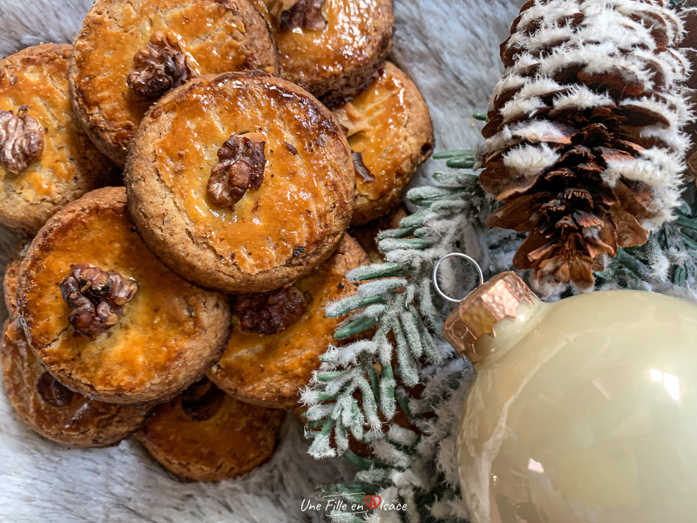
Query: Planning a pinch grasp on the caramelized walnut piece located at <95, 297>: how wide is it, in millimeters?
Result: approx. 19 mm
Query: How wide does the hand have to open to take the metal hanging loop, in millimeters?
Result: approx. 13 mm
Query: Estimate the distance that separates the copper ornament cap located at <485, 311> and the metal hanging loop located at <438, 266>. Give it in millimeters.
Result: approx. 35 mm
Query: Who's closer to the camera, the copper ornament cap or the metal hanging loop?
Result: the copper ornament cap
